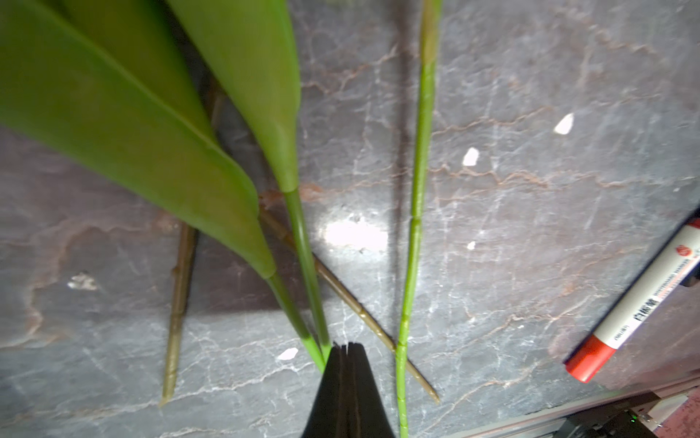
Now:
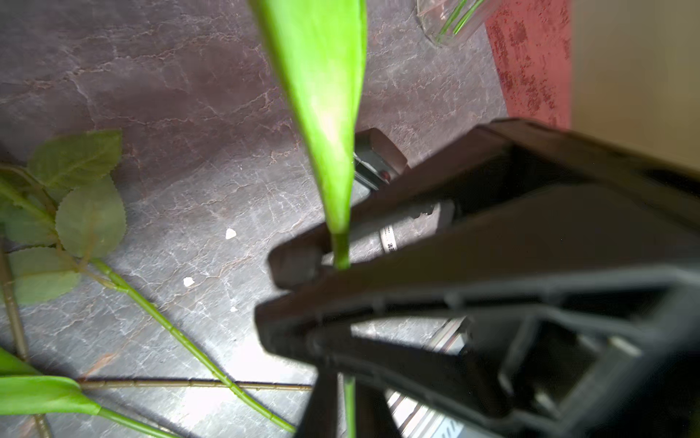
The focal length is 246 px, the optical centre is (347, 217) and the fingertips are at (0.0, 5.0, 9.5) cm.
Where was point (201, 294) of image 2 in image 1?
[465, 192]
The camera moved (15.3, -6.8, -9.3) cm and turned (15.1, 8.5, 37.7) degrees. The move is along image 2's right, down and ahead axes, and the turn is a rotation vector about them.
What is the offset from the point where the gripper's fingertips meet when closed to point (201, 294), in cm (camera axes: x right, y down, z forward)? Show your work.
Same point in image 1: (465, 192)
Lens distortion: small
With the camera's turn undone = (465, 192) rotated by (-15.1, -8.5, -37.7) degrees = (406, 201)
Shift in x = 406 - 201 = 205 px
Pixels from centre = 406 - 347 = 59 px
Depth = (focal length * move right - pixels from centre * move ahead) / shift = (246 * 15.3 - 59 * (-9.3)) / 205 = (3763.8 - (-548.7)) / 205 = 4312.5 / 205 = 21.0 cm
Right of the camera ~ -12.5 cm
Down from the camera ~ 6.1 cm
From the fingertips = (right, down, depth) - fingertips = (-12.5, 6.1, 21.0) - (0.0, 5.0, 9.5) = (-12.5, 1.1, 11.5) cm
If I closed now, would that point be between the fingertips? no
